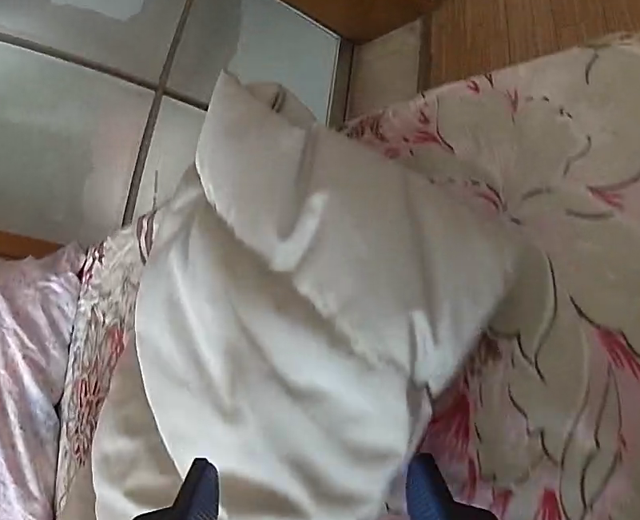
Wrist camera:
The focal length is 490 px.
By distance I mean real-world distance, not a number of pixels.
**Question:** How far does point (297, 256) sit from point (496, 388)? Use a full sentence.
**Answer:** The vector from point (496, 388) to point (297, 256) has a length of 55 millimeters.

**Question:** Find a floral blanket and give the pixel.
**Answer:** (632, 303)

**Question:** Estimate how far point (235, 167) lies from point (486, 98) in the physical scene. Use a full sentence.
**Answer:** The direct distance between point (486, 98) and point (235, 167) works out to 74 millimeters.

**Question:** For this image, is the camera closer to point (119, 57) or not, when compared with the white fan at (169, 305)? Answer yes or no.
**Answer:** I can't see the white fan here.

